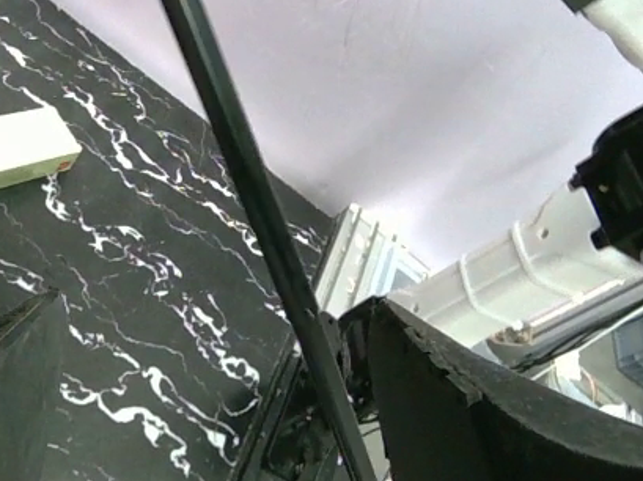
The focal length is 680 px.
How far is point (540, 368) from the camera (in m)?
0.86
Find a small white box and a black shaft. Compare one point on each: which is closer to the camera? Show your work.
Small white box: pixel (5, 150), depth ~ 60.5 cm
Black shaft: pixel (194, 35), depth ~ 14.8 cm
Comparison: 14.8 < 60.5
Closer to the camera: black shaft
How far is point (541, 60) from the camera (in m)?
0.68
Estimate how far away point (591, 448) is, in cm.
6.7
